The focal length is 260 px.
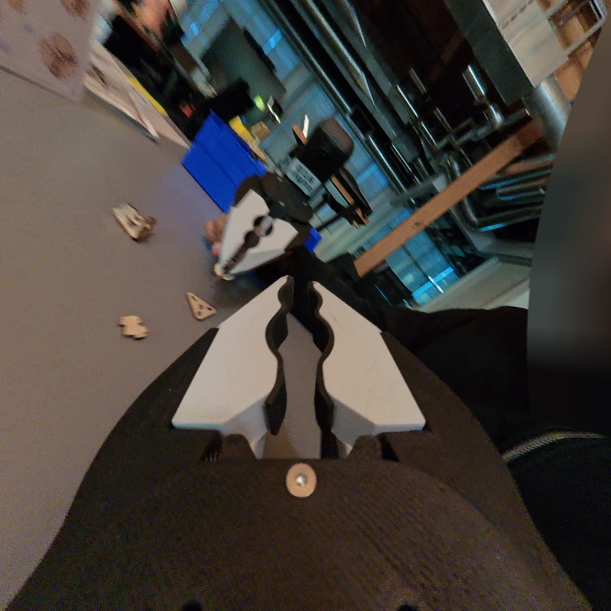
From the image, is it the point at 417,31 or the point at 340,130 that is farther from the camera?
the point at 417,31

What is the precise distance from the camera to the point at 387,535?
0.04 meters

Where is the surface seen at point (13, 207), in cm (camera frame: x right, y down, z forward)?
(-17.0, -5.7, 14.9)

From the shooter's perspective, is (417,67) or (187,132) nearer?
(187,132)

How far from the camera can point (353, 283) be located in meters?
2.76

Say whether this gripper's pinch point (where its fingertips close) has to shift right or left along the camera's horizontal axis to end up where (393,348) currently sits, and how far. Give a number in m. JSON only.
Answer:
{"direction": "right", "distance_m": 0.030}

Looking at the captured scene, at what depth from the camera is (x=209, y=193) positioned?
1.545 ft

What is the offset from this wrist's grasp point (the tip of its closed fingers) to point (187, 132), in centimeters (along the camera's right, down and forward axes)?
(-95.6, -139.2, 193.1)

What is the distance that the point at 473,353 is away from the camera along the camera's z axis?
331mm

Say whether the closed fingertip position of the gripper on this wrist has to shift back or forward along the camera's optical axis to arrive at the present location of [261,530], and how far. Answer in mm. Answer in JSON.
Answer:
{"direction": "back", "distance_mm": 109}

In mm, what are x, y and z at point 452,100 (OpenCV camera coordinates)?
(1980, -2770, 3456)

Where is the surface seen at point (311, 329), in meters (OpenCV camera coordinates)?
(0.010, 0.041, 0.439)

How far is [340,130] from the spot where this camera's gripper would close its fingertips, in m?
0.19

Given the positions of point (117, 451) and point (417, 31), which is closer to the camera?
point (117, 451)

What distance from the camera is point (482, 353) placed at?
32.4 centimetres

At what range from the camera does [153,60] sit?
1886 mm

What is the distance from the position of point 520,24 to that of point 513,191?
1.26 m

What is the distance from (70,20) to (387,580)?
0.46 m

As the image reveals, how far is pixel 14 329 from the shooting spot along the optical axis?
11.3 cm

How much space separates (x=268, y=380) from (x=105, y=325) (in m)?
0.13

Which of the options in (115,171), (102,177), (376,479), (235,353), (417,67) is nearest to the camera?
(376,479)

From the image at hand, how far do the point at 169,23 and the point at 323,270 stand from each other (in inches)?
112.37

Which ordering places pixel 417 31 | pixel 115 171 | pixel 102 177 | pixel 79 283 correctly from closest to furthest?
pixel 79 283 → pixel 102 177 → pixel 115 171 → pixel 417 31

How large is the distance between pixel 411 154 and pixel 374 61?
1533 mm

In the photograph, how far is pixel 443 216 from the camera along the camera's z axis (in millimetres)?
4959

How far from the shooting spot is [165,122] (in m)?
0.56

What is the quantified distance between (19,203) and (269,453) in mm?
226
